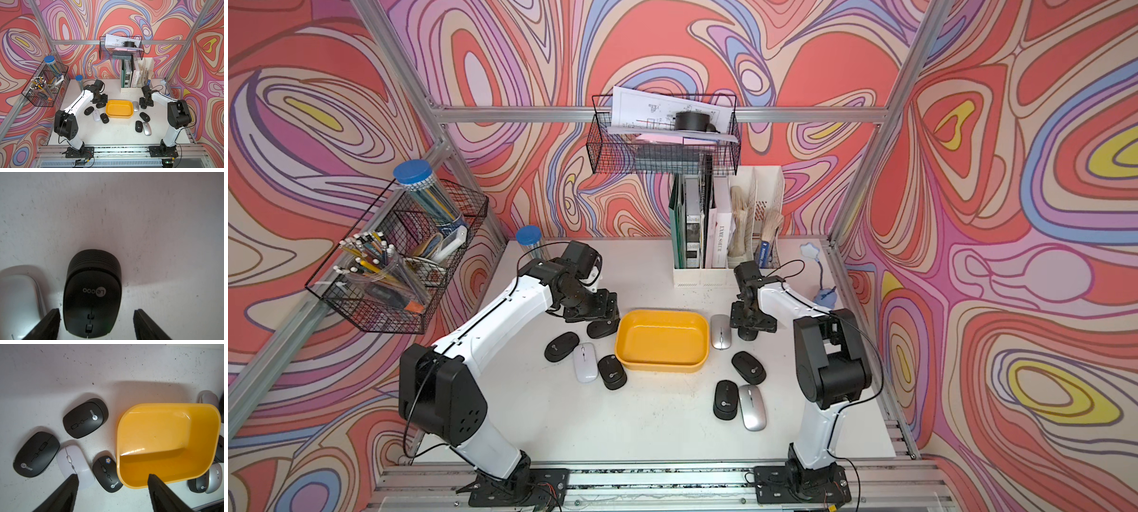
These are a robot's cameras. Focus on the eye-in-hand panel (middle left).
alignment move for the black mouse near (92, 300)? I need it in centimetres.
left by 0.7 centimetres / up by 1.6 centimetres
